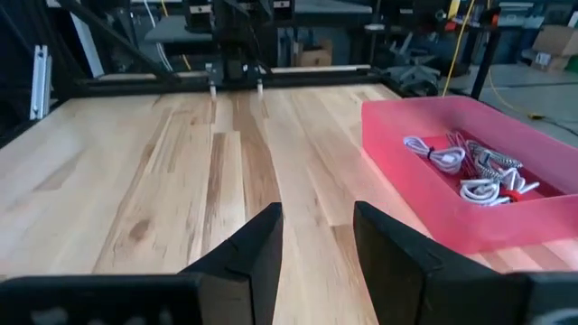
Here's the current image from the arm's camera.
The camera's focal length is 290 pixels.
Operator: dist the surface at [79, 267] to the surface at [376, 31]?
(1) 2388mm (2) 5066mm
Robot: 1
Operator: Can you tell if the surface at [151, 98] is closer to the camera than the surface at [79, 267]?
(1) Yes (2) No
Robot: 2
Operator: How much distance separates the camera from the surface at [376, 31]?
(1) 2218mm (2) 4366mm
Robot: 1
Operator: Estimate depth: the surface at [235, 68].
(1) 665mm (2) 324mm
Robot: 1
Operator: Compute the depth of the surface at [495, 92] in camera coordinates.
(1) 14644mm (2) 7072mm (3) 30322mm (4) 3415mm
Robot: 4
